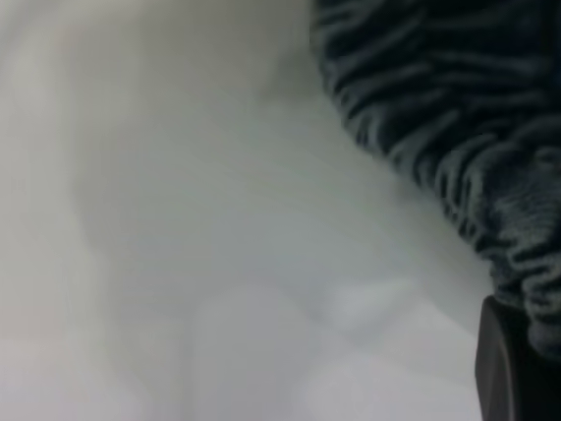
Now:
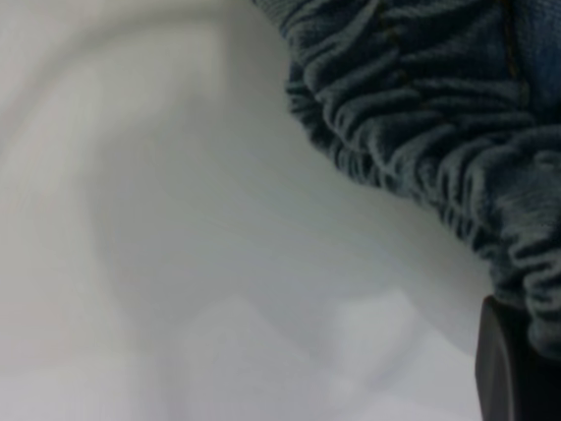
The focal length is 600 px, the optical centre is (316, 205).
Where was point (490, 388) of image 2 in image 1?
on the gripper
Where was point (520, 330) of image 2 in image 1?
on the gripper
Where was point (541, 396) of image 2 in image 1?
on the gripper
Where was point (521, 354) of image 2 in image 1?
on the gripper
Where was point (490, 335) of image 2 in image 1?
on the gripper
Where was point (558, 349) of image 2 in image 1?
on the gripper
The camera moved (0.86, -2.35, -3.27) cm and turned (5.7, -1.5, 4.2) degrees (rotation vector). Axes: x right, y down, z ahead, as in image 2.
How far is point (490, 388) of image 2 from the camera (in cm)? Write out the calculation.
Same point in image 1: it moves with the camera, so can't triangulate
Estimated depth ~ 11.9 cm
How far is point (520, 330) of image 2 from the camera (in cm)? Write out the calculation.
Same point in image 1: it moves with the camera, so can't triangulate
Estimated depth ~ 11.1 cm
